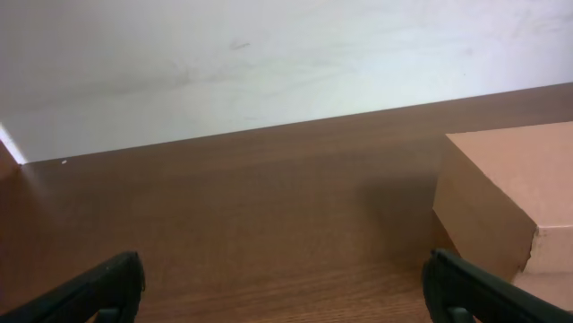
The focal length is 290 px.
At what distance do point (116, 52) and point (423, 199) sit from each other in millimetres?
582

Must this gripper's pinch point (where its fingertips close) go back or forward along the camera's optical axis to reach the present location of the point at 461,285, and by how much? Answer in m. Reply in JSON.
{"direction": "back", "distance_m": 0.020}

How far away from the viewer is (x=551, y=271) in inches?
7.62

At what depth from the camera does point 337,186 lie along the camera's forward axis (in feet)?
1.357

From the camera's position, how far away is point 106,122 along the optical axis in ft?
1.997

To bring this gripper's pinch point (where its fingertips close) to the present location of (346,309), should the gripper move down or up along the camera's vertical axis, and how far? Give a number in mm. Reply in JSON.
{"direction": "down", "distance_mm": 95}

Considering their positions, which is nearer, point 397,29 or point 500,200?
point 500,200

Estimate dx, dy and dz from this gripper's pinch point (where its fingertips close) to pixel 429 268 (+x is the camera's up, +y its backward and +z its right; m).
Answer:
(0.000, 0.003, 0.046)

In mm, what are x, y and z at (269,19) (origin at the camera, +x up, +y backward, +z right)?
(261, -530, -33)

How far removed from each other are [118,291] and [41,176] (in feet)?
2.170

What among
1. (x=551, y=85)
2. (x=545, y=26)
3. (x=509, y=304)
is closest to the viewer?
(x=509, y=304)

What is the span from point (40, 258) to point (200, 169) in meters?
0.242

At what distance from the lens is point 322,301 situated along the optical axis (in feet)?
0.865

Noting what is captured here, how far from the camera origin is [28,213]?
1.502 ft

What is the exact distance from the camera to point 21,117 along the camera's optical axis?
59.2 cm

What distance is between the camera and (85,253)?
14.21 inches

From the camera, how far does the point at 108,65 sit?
55.3 centimetres

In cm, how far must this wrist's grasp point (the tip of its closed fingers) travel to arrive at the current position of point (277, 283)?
21.0

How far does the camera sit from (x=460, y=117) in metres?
0.548

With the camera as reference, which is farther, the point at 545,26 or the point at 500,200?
the point at 545,26

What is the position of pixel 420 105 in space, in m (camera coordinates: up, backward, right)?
(0.123, -0.626, 0.287)

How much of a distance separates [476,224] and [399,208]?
0.107 meters

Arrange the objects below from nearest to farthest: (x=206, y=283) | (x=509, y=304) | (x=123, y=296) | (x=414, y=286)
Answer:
1. (x=509, y=304)
2. (x=123, y=296)
3. (x=414, y=286)
4. (x=206, y=283)

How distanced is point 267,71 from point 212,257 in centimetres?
38.2

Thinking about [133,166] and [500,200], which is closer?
[500,200]

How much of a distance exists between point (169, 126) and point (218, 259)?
0.392 m

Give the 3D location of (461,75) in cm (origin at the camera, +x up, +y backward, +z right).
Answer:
(18.0, -60.1, 36.2)
